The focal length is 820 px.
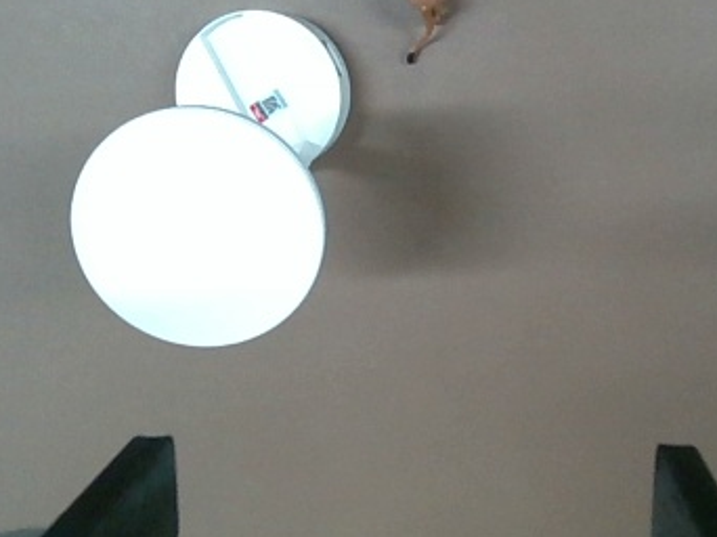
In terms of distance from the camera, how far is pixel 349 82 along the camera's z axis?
588 mm

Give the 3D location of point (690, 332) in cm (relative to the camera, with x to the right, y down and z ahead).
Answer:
(25.2, 4.9, 59.8)

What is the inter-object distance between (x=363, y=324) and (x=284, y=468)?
142 millimetres

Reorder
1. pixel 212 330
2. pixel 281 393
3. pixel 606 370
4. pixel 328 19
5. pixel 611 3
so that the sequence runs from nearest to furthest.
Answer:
1. pixel 212 330
2. pixel 611 3
3. pixel 328 19
4. pixel 606 370
5. pixel 281 393

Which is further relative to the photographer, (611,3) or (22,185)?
(22,185)

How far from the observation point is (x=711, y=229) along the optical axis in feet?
1.88

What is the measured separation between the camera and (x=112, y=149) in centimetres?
38.0

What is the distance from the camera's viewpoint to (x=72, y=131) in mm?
637

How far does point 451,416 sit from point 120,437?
271mm

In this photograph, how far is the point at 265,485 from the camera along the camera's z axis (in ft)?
2.28

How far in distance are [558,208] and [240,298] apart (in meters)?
0.28

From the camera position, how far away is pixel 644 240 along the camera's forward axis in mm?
584

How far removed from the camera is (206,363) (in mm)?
673

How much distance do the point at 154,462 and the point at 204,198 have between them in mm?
244

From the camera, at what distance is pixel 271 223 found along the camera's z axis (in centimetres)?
38.2

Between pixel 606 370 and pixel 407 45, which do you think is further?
pixel 606 370

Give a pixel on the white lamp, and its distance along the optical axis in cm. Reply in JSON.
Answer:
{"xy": [263, 87], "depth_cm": 57.2}

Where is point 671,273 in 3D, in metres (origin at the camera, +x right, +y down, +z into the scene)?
(0.234, 0.005, 0.587)
